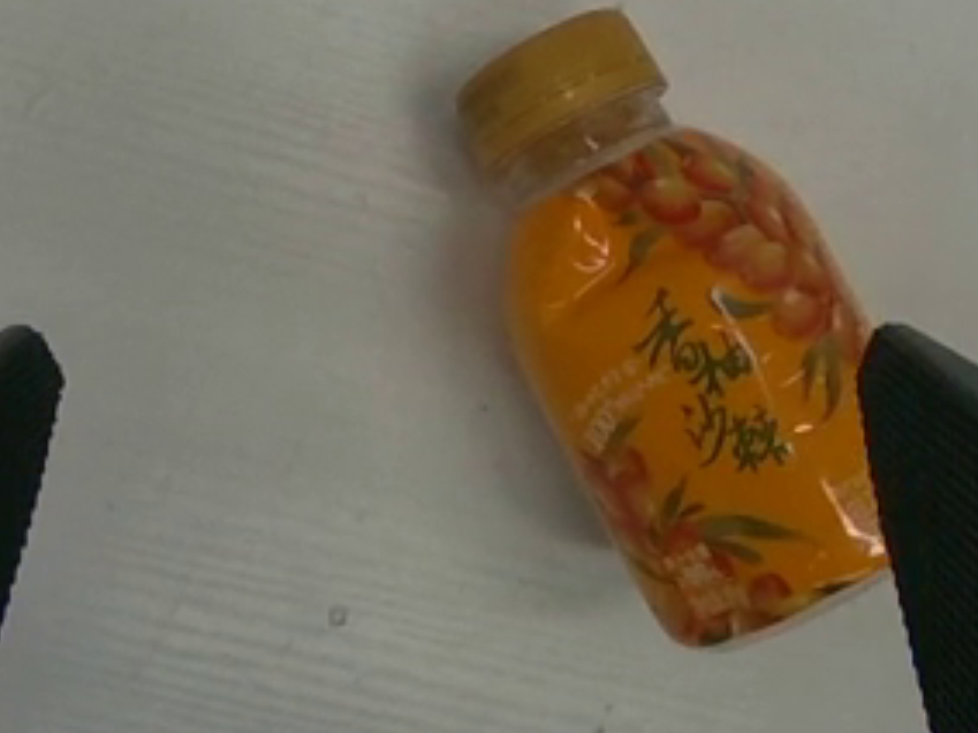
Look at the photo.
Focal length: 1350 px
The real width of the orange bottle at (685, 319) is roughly fifty-nine millimetres.
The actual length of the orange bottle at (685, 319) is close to one hundred thirteen millimetres.
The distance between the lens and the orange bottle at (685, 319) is two hundred thirty-eight millimetres.
